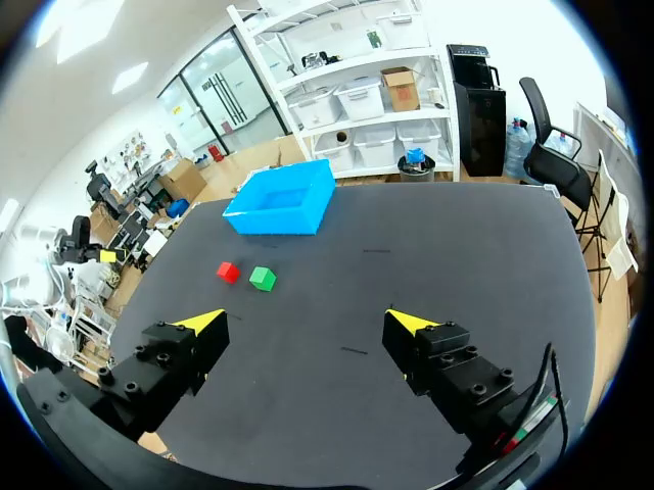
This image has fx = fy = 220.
> Tell me the distance between the point at (x=268, y=252) and the point at (x=323, y=334).
1. 8.5 inches
2. 13.3 inches
1
> What's the camera's distance to the point at (x=273, y=375)?
1. 20.2 inches
2. 40.7 inches
3. 5.0 inches
4. 10.1 inches
4
> Is the point at (x=323, y=334) in front of the point at (x=201, y=153), as seen from the camera?
1. Yes
2. No
1
> Along the viewing direction, how far away is the point at (x=204, y=163)?
1. 298.8 inches
2. 163.2 inches
2
> the camera and the point at (x=220, y=280) less than 13 inches apart?
1. No
2. Yes
1
